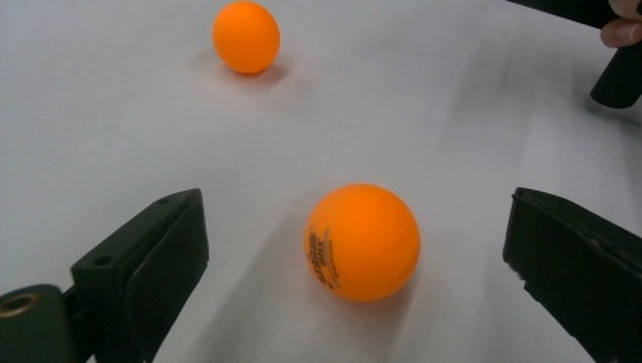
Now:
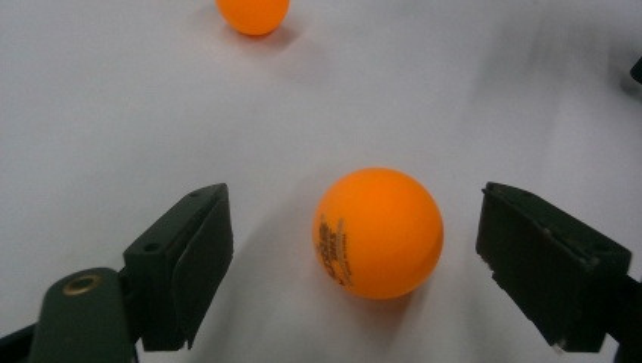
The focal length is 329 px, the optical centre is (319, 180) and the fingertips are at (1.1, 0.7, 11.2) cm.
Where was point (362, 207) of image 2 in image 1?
[345, 216]
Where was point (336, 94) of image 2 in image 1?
[325, 123]
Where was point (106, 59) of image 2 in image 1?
[115, 98]
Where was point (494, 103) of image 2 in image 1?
[469, 125]
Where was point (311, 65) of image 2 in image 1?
[301, 98]
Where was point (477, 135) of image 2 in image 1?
[455, 154]
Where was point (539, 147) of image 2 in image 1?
[513, 163]
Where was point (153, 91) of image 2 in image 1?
[157, 125]
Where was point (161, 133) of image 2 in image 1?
[164, 162]
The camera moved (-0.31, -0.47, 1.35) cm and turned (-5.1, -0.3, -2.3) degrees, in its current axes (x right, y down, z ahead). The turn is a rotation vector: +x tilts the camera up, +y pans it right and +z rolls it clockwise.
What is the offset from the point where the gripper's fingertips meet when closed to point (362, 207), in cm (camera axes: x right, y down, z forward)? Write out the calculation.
In image 1: (345, 216)
Lens distortion: small
With the camera's turn undone = (345, 216) rotated by (5.1, 0.3, 2.3) degrees = (346, 188)
Shift in y = 188 − 207 = -19 px
Pixels from centre = 188 − 180 = 8 px
Depth = (focal length × move down − pixels from centre × move ahead) / shift = (329 × (-0.47) − 8 × 1.35) / (-19) = (-154.63 − 10.8) / (-19) = -165.43 / (-19) = 8.7 cm
Right of the camera = (x − centre x) × depth / focal length = (362 − 319) × 8.7 / 329 = 1.1 cm
Down from the camera = (y − centre y) × depth / focal length = (207 − 180) × 8.7 / 329 = 0.7 cm
From the fingertips = (right, down, depth) − fingertips = (1.1, 0.7, 8.7) − (1.1, 0.7, 11.2) = (0.0, 0.0, -2.5) cm
Would closing now pinch that exact spot? yes
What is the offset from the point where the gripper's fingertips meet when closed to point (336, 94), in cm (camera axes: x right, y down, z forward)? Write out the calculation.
In image 1: (325, 123)
Lens distortion: small
With the camera's turn undone = (325, 123) rotated by (5.1, 0.3, 2.3) degrees = (330, 93)
Shift in x = 330 − 336 = -6 px, too small to triangulate
Depth ≈ 16.9 cm
Right of the camera = (x − centre x) × depth / focal length = (336 − 319) × 16.9 / 329 = 0.9 cm
Down from the camera = (y − centre y) × depth / focal length = (94 − 180) × 16.9 / 329 = -4.4 cm
From the fingertips = (right, down, depth) − fingertips = (0.9, -4.4, 16.9) − (1.1, 0.7, 11.2) = (-0.2, -5.1, 5.7) cm
Would closing now pinch that exact spot? no
